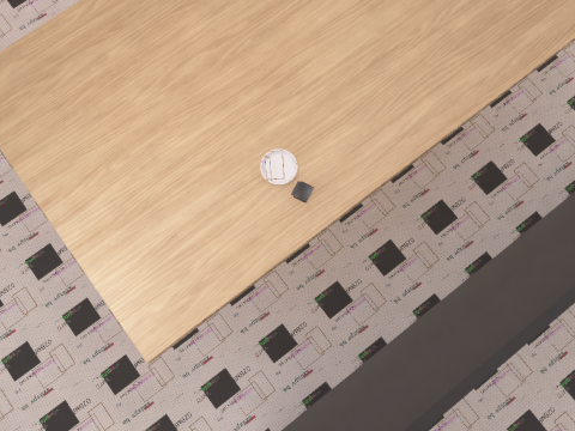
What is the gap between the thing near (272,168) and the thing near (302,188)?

1.2 cm

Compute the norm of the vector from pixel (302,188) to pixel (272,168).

7.9 cm

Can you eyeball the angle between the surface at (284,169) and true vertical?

90°

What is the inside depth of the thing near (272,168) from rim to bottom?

0.9 cm

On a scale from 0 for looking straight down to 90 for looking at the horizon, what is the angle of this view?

13°

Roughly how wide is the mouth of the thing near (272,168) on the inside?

7.2 cm

